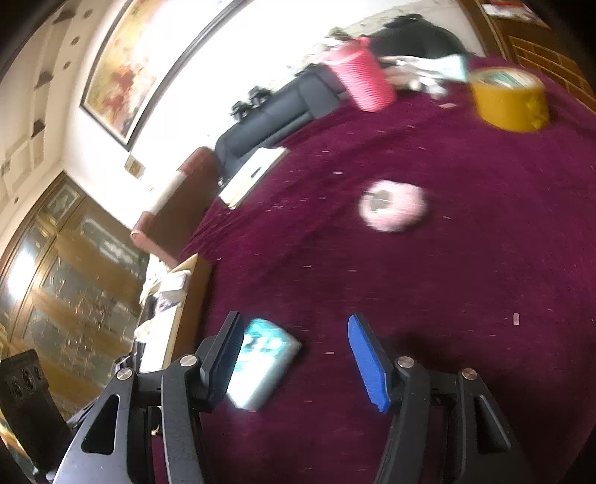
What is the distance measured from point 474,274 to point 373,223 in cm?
10.2

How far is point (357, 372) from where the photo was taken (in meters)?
0.143

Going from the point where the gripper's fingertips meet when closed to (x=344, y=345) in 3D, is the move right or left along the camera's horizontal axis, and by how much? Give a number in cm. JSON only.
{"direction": "right", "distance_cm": 3.7}

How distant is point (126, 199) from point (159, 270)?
47.55 inches

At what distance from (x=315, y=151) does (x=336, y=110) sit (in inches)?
7.30

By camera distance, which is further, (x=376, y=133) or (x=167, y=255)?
(x=167, y=255)

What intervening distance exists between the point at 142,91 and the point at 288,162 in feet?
6.452

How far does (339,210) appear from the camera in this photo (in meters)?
0.258

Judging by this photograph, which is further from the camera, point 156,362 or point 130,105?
point 130,105

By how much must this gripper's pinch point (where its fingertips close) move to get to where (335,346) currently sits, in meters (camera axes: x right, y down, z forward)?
(0.030, 0.033, 0.037)

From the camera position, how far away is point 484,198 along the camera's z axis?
141 mm

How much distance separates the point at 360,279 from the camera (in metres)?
0.188

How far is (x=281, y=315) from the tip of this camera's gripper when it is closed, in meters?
0.098

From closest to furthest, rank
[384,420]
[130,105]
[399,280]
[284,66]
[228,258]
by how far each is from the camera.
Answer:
[384,420] → [399,280] → [228,258] → [284,66] → [130,105]

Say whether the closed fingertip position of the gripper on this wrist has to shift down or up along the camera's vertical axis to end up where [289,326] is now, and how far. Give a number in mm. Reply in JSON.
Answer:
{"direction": "down", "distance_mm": 28}

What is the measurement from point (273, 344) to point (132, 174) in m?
2.846

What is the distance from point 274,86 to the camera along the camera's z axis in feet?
4.183

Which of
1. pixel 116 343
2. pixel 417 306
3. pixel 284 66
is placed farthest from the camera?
pixel 116 343

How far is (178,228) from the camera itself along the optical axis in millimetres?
1392

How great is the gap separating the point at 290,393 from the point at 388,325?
0.095 m

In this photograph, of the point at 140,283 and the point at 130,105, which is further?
the point at 140,283

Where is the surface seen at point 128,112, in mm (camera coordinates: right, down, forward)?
(-1571, -1369, 1410)

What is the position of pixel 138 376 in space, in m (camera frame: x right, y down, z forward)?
(-0.061, 0.047, 0.065)

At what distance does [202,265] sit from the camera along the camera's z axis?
1.247 ft

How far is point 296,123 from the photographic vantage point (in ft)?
4.046

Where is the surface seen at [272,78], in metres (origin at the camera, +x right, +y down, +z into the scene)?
(-0.150, -1.241, 1.227)

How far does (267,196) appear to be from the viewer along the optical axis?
41.6 cm
